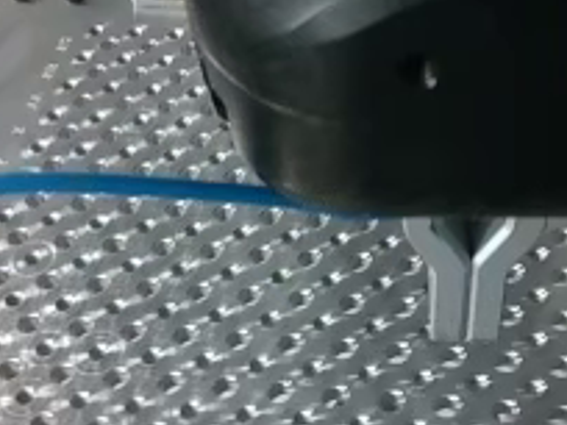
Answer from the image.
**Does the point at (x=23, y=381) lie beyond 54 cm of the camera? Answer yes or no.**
no

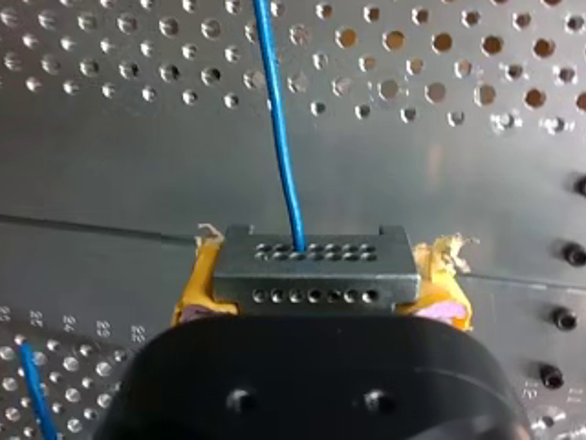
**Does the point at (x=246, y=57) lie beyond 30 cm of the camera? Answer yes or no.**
no

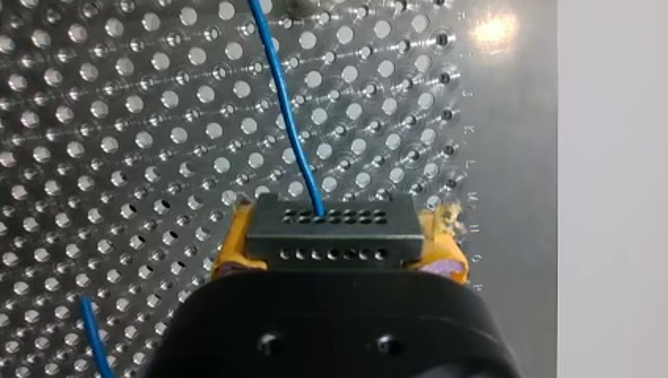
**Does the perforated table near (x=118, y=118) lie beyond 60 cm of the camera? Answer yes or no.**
no

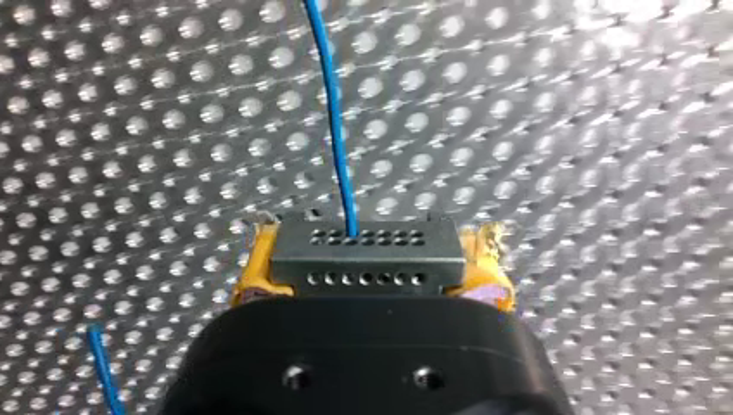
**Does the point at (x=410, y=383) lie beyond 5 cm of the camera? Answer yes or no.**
yes

